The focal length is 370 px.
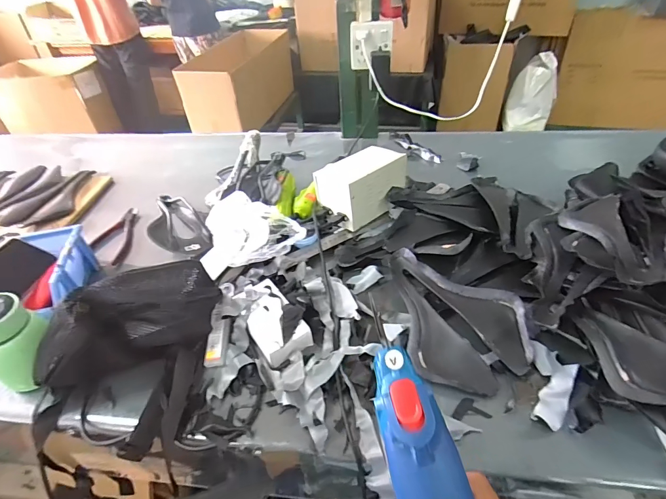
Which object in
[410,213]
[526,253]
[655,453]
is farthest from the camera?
[410,213]

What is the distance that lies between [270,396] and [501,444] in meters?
0.270

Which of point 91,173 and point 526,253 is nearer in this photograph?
point 526,253

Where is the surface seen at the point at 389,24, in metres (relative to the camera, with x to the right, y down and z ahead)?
(0.119, -0.471, 0.772)

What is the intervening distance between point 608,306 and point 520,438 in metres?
0.207

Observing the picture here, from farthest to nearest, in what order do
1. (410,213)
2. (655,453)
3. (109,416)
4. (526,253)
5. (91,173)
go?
(91,173), (410,213), (526,253), (109,416), (655,453)

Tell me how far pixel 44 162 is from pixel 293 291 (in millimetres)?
853

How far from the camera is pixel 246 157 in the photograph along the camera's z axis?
0.812 meters

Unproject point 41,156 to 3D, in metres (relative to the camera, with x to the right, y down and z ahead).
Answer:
(-0.799, -0.256, 1.012)

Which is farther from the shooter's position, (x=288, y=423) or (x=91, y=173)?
(x=91, y=173)

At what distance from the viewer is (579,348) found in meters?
0.486

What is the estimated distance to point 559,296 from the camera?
0.492m

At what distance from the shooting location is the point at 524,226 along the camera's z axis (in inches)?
24.41

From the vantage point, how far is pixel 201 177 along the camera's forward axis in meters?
0.954

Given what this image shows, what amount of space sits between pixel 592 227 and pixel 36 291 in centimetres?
82.6

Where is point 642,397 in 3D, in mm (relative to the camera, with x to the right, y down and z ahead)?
(322, 155, 384)

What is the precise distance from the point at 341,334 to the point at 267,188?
0.363m

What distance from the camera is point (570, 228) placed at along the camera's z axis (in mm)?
538

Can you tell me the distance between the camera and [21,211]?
0.798 metres

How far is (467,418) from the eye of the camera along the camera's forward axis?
0.424m

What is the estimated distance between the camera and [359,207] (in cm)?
63.6

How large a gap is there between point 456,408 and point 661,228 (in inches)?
13.58

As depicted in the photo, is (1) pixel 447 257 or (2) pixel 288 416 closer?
(2) pixel 288 416
